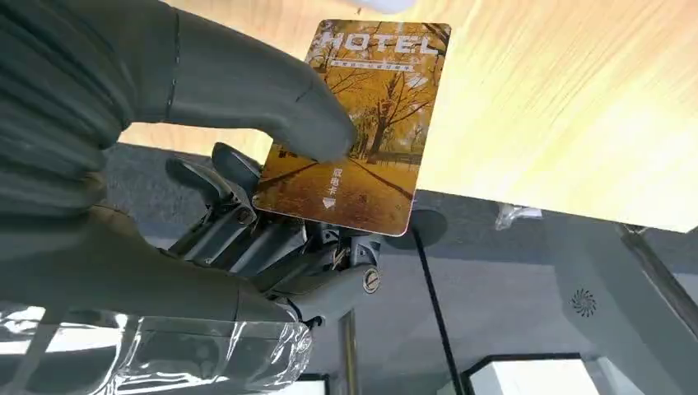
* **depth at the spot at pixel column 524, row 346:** 309 cm
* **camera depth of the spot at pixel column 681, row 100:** 27 cm
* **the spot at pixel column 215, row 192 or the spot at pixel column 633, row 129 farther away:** the spot at pixel column 633, row 129
